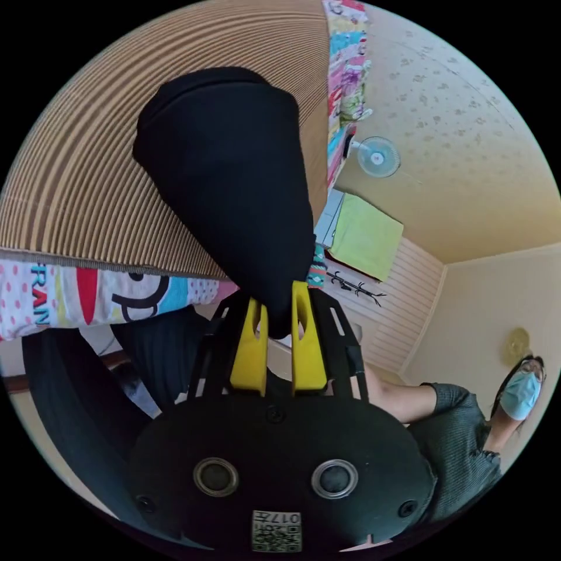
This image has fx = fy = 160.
Question: Could you estimate how far the fan at (378, 156) is from the camera? A rough figure will do.
Answer: Measured from the camera, the fan at (378, 156) is 3 feet away.

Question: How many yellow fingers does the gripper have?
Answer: Two fingers.

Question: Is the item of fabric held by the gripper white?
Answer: No, it is black.

Question: Depth estimate for the spot at (365, 234), please. A rough figure will do.
Answer: Relative to the camera, the spot at (365, 234) sits at a depth of 7 feet.

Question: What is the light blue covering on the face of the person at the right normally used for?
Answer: It is normally worn over the nose and mouth to limit the spread of germs or the inhalation of particles.

